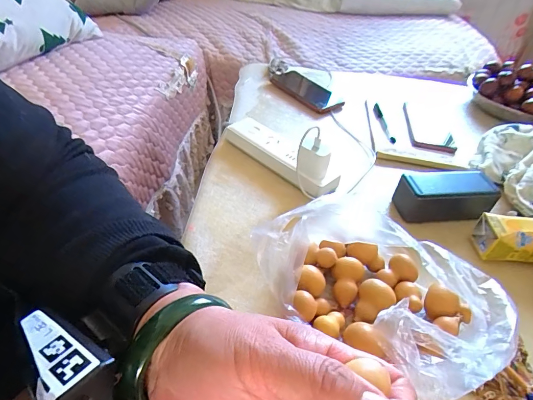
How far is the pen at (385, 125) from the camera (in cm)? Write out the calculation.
Opposite edges: (374, 104), (393, 144)
True size across the line of sight: about 8.7 cm
Size in pixels = sqrt((393 - 374)^2 + (144 - 104)^2) = 44 px
Focal length: about 350 px
Distance from the camera = focal length * true size / size in pixels = 350 * 8.7 / 44 = 69.2 cm
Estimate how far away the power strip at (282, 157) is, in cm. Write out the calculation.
Opposite edges: (232, 123), (334, 191)
True size across the line of sight: about 19.2 cm
Size in pixels = sqrt((334 - 232)^2 + (191 - 123)^2) = 123 px
Distance from the camera = focal length * true size / size in pixels = 350 * 19.2 / 123 = 54.6 cm
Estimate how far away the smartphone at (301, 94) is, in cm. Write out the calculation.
Opposite edges: (274, 73), (332, 107)
True size across the line of sight: about 14.4 cm
Size in pixels = sqrt((332 - 274)^2 + (107 - 73)^2) = 67 px
Distance from the camera = focal length * true size / size in pixels = 350 * 14.4 / 67 = 75.2 cm
